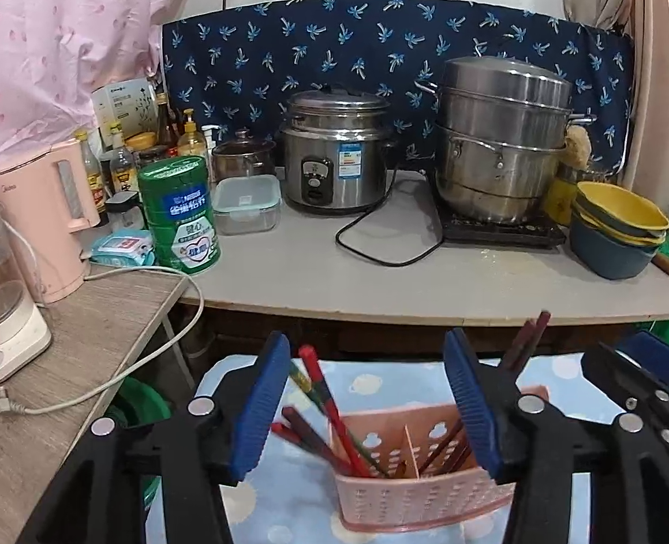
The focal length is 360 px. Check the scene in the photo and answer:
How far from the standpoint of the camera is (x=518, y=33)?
0.705 m

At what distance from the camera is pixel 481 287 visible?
0.571 metres

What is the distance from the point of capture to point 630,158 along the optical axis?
28.31 inches

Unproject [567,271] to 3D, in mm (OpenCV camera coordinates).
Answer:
(465, 8, 601)

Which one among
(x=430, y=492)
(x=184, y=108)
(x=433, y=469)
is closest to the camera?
(x=430, y=492)

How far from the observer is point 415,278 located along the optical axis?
23.49 inches

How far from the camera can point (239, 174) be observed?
0.892 metres

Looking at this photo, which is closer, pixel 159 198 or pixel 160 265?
pixel 159 198

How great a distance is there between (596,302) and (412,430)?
0.482 m

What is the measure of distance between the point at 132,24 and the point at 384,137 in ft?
2.510

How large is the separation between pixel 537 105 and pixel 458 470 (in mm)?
586

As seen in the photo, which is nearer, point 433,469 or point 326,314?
point 433,469

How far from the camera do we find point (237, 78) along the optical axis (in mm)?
911

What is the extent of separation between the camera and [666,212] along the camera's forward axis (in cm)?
70.5

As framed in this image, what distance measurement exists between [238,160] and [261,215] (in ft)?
0.900

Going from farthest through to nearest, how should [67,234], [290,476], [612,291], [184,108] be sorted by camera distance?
[184,108]
[612,291]
[67,234]
[290,476]

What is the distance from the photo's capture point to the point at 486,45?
29.31 inches

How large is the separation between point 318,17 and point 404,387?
2.951ft

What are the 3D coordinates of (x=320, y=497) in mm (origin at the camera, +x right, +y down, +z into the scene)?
(-20, 243, 326)

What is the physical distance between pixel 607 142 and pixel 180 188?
1053mm

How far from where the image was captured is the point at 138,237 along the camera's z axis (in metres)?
0.634

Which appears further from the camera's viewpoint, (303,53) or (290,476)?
(303,53)

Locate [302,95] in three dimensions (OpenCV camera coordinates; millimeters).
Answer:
(-75, -380, 701)
